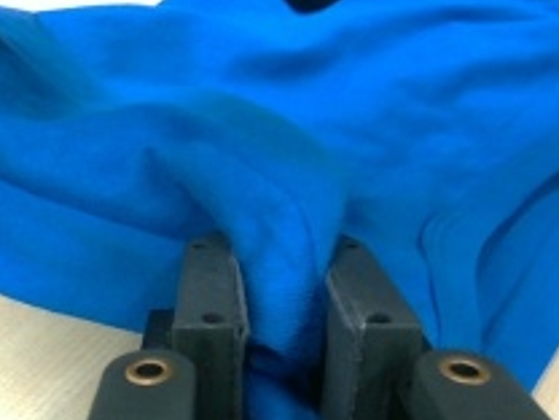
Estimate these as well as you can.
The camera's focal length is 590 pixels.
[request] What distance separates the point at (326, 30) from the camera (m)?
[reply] approx. 0.264 m
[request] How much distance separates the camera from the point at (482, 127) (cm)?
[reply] approx. 23.1 cm
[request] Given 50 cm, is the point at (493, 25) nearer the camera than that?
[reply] yep
